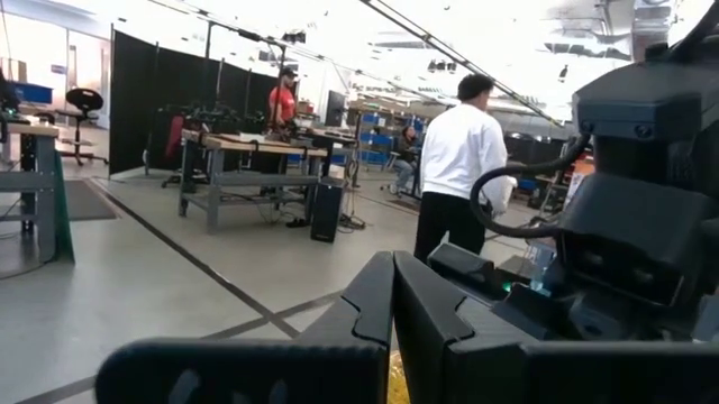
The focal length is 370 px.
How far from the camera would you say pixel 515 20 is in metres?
5.047

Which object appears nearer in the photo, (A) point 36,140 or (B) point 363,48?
(A) point 36,140

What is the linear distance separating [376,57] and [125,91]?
342.3 cm

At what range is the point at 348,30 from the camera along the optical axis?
5.406m

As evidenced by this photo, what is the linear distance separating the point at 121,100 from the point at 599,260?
533.8cm

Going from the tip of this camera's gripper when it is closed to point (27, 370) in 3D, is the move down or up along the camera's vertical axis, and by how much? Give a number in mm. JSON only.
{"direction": "down", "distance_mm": 645}

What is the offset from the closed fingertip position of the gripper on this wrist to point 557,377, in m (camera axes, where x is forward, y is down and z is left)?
(-0.074, -0.002, -0.009)

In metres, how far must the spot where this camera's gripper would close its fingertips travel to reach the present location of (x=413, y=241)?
4.227

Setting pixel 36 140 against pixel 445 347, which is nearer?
pixel 445 347

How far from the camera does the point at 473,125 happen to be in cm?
208.9

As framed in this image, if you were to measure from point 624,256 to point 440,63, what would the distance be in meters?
5.805

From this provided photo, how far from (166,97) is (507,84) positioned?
468.3cm

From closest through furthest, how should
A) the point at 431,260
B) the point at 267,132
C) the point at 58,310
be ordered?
the point at 431,260 < the point at 58,310 < the point at 267,132

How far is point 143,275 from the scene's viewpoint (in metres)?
2.380

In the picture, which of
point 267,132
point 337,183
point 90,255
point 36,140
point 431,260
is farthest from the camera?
point 267,132

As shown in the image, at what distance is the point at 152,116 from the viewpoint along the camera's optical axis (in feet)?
14.857

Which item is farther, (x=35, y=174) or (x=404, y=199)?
(x=404, y=199)

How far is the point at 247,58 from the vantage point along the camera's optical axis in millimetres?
4948

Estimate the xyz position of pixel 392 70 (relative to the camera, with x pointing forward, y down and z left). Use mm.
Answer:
(5576, -2076, -471)

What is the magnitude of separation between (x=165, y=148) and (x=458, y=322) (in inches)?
203.68

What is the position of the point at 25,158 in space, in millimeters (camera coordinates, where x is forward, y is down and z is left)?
(2234, -289, 2089)

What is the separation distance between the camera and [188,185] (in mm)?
3815

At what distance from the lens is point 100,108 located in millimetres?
4667

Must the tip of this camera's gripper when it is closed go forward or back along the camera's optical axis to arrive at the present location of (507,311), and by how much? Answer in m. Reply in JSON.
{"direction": "forward", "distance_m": 0.073}

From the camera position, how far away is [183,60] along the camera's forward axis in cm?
456.1

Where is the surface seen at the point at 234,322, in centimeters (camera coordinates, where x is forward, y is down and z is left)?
(203.5, 66.0, 71.7)

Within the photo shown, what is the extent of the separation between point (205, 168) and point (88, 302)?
2136 millimetres
